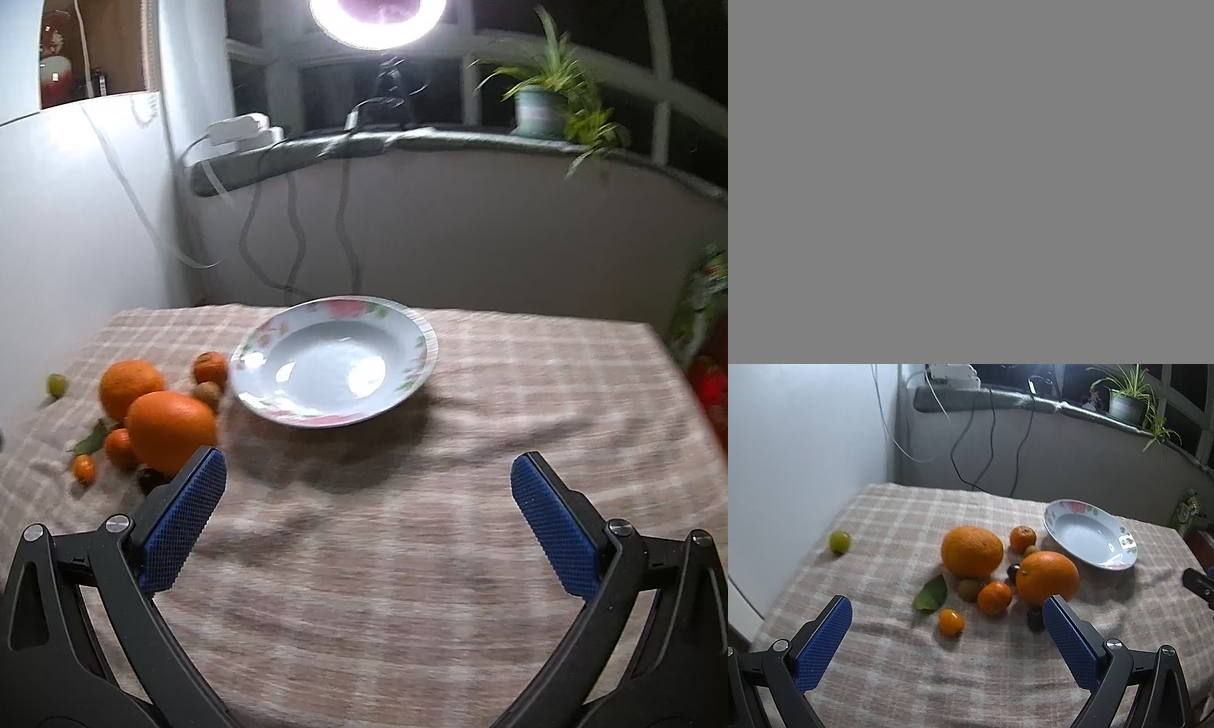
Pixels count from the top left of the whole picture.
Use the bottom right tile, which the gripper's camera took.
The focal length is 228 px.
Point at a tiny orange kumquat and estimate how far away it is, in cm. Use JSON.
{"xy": [951, 621], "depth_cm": 20.7}
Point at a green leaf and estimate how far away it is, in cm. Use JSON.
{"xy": [931, 593], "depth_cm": 25.1}
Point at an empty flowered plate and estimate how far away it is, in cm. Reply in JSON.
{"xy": [1059, 511], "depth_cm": 36.5}
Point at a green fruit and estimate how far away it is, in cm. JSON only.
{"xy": [840, 542], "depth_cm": 29.0}
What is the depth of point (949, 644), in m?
0.203
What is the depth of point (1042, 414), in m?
0.556
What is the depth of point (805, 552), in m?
0.309
